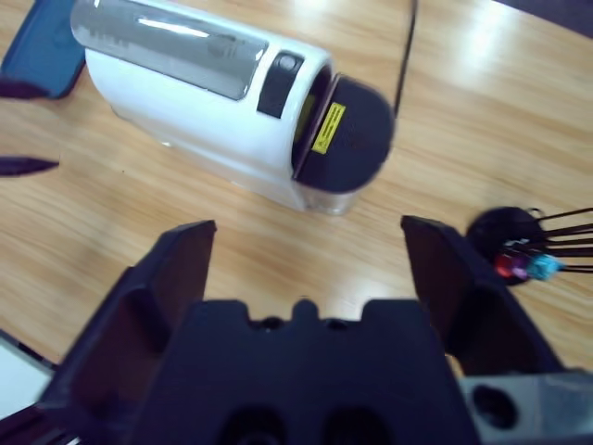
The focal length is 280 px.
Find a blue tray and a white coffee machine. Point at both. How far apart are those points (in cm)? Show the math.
Blue tray: at (44, 59), depth ≈ 46.3 cm
White coffee machine: at (252, 99), depth ≈ 19.9 cm
Difference across the image ≈ 47.2 cm
Depth difference = 46.3 - 19.9 = 26.4 cm
Distance = √(difference across the image² + depth difference²) = √(47.2² + 26.4²) = 54.1 cm
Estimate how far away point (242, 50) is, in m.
0.197
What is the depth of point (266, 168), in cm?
24.7
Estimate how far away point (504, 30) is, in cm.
40.3
